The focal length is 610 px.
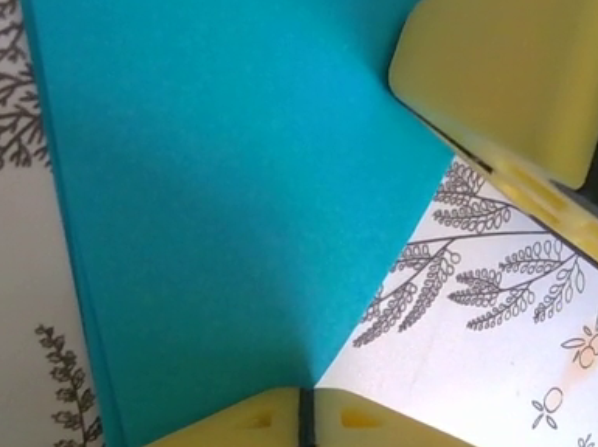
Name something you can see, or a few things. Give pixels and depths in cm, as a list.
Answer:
- sheet (227, 165): 8.4 cm

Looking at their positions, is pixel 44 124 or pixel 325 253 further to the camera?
pixel 325 253

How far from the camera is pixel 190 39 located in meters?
0.08

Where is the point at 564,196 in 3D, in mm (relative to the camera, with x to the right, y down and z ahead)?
(29, -3, 67)

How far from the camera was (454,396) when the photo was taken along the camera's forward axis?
11.5 cm

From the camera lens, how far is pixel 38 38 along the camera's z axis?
2.75 inches

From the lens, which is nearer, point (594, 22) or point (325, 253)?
point (594, 22)

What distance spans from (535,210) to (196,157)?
2.11 inches

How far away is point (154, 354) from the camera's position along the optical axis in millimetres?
83

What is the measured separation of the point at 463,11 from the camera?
0.267ft

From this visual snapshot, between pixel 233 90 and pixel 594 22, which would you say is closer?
pixel 594 22

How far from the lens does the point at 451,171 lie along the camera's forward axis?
106 millimetres

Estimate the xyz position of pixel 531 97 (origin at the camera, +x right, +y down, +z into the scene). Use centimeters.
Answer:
(2.6, -1.4, 6.7)

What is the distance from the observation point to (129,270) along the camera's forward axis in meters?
0.08

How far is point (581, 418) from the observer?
5.37 inches

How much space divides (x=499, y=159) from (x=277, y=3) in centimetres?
3.7

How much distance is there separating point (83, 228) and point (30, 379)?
2.0 centimetres

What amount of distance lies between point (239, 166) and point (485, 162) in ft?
0.12
